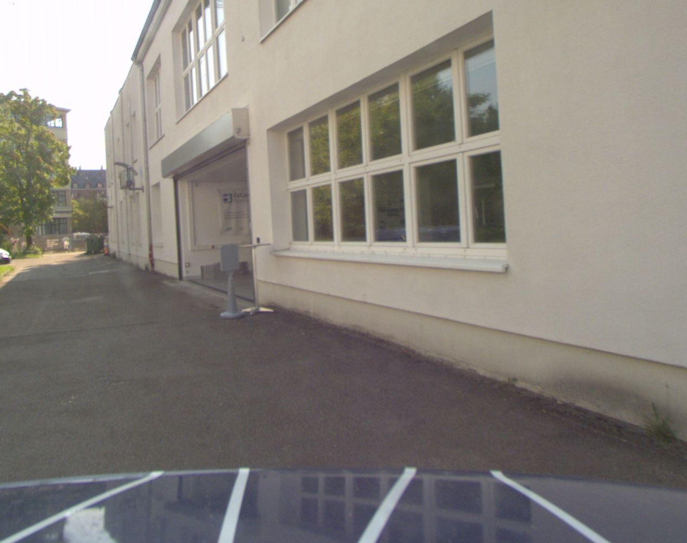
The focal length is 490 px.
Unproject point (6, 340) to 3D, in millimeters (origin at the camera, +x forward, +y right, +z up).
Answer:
(7115, -5420, -1143)

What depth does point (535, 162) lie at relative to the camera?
3.97 m

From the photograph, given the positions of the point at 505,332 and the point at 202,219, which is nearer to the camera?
the point at 505,332

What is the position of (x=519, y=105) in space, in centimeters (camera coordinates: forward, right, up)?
(401, 129, 129)

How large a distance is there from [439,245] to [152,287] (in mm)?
8429

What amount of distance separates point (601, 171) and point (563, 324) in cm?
110

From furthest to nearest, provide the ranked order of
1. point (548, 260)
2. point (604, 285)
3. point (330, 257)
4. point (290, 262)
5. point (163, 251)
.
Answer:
point (163, 251) → point (290, 262) → point (330, 257) → point (548, 260) → point (604, 285)

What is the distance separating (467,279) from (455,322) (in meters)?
0.43

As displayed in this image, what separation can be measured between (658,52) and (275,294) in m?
6.37

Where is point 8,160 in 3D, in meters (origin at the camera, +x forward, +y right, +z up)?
(36.78, -28.83, 9.28)

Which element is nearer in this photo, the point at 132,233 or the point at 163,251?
the point at 163,251

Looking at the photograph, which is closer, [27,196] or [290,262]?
[290,262]

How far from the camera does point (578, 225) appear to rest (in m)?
3.75

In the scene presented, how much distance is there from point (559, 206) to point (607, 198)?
0.33 metres

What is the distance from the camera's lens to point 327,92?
6320 mm

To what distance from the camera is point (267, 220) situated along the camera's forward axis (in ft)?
27.5

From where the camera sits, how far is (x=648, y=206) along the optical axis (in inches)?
133

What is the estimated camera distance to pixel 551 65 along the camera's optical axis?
3.76 meters

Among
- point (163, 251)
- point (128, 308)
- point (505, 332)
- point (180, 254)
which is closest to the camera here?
point (505, 332)

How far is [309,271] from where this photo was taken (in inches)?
286

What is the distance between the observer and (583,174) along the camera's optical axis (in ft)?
12.1

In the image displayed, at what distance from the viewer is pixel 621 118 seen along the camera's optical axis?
134 inches

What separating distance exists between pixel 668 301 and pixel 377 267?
3286mm
